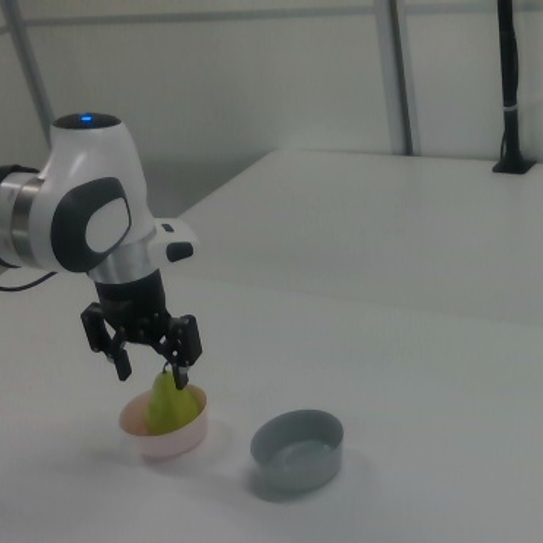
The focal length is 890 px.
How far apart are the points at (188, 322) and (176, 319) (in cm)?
1.5
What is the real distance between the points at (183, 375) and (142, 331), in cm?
8.0
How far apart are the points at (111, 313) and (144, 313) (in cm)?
3.7
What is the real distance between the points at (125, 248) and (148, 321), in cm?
11.6
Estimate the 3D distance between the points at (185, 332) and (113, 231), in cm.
18.3
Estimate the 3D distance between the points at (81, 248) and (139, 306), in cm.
16.2
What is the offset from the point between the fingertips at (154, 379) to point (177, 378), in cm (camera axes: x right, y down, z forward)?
3.7, -0.3, -3.0
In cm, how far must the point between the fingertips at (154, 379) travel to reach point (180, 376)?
4.8
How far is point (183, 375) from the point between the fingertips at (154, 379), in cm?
5.4
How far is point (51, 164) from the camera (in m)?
0.894
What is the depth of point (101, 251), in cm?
90.6
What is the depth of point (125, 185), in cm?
94.8
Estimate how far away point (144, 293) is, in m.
1.032
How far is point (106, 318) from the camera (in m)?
1.086
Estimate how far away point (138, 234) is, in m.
0.988
